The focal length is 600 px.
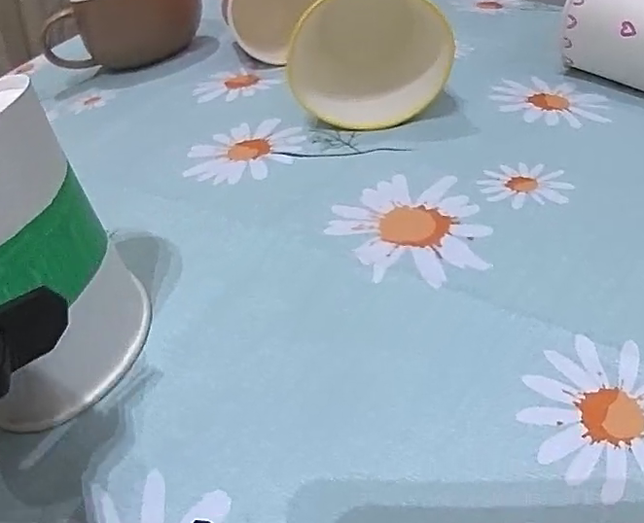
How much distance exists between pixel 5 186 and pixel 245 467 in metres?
0.099

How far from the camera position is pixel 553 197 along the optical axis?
0.228 meters

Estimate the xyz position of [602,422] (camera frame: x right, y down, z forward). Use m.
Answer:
(0.075, 0.042, 0.145)

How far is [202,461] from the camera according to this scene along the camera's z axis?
6.13 inches

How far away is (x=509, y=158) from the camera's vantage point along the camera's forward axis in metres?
0.256

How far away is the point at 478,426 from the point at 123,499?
100 mm

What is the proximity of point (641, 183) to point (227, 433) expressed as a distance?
0.197m

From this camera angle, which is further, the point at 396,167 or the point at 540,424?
the point at 396,167

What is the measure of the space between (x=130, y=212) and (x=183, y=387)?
0.375 feet

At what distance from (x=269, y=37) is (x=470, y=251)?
241mm

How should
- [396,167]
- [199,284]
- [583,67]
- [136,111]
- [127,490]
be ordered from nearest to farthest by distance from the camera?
[127,490], [199,284], [396,167], [583,67], [136,111]

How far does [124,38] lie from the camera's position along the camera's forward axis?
0.407 meters

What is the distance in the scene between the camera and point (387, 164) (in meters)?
0.261

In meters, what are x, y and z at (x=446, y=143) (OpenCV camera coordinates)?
(0.055, -0.056, 0.271)

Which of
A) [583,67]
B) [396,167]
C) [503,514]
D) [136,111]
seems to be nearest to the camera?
[503,514]

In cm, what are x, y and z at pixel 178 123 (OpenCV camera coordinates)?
(-8.3, -8.0, 33.1)

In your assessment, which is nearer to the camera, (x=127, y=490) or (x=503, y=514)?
(x=503, y=514)

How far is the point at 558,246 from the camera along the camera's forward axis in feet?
0.670

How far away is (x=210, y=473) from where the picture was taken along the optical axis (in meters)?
0.152

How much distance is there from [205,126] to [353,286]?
165 mm

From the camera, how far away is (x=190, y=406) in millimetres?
171

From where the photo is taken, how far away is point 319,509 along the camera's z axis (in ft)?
0.455

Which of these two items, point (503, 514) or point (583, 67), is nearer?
point (503, 514)
